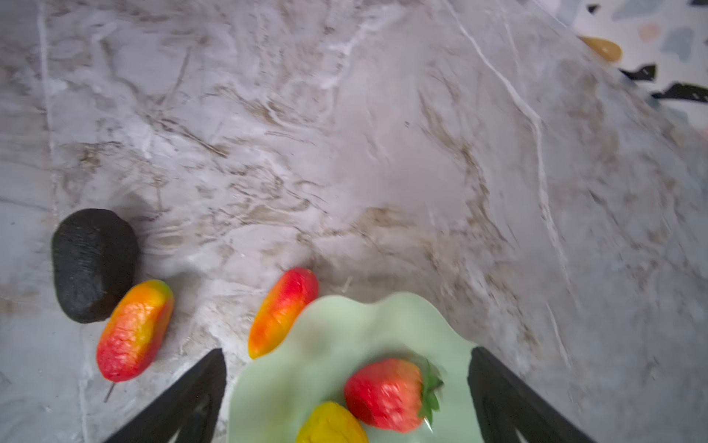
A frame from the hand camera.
> If you stuck a marker halfway between the red strawberry at pixel (389, 395) and the fake mango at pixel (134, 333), which side of the marker would the red strawberry at pixel (389, 395) be on, left or right?
1) right
2) left
1) right
> Which way does the fake mango slide in the picture if it's pulled away from the red strawberry at pixel (389, 395), right or left?
1) right
2) left
2) left
> In pixel coordinates with the origin at the top-left and y increasing downward, which has the smaller y value: the fake mango or the dark oval fruit at pixel (94, 240)?
1) the dark oval fruit
2) the fake mango
1) the dark oval fruit
